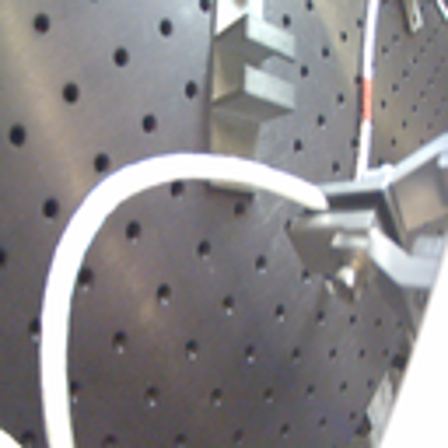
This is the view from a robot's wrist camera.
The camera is 14 centimetres above the table.
